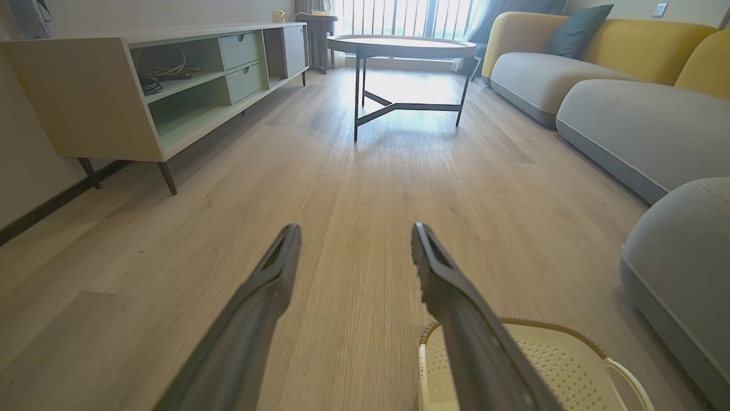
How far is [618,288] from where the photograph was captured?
27.91 inches

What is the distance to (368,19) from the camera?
3349 mm

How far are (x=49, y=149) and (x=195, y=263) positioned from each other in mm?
712

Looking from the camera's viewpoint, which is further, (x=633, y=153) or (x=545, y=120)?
(x=545, y=120)

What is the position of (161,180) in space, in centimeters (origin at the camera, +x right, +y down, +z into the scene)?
(-82.5, -6.6, 113.9)

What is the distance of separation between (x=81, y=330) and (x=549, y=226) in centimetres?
131.6

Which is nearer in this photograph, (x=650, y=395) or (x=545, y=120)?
(x=650, y=395)

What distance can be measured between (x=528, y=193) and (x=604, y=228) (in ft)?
0.88

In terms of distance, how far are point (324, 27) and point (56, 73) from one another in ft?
8.84

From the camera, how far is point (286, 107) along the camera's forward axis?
2.01 m

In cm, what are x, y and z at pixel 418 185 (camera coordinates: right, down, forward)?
(22.8, -4.4, 113.6)

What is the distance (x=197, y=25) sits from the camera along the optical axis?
143.9cm

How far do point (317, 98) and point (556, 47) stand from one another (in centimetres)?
202.9

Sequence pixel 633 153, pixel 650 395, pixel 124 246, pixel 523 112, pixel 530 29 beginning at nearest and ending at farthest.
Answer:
pixel 650 395 → pixel 124 246 → pixel 633 153 → pixel 523 112 → pixel 530 29

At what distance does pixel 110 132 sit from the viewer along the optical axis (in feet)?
2.87

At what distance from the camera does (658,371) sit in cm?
53.0

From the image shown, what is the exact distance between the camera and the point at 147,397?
49.1 centimetres

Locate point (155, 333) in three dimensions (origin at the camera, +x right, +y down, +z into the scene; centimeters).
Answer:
(-45.2, 30.0, 60.0)

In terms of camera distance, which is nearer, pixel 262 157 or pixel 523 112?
pixel 262 157

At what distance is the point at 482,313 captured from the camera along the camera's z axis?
66 millimetres

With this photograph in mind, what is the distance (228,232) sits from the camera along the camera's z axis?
2.901ft

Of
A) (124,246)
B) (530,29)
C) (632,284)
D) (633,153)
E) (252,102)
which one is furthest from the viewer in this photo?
(530,29)

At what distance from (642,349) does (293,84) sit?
2.75 m
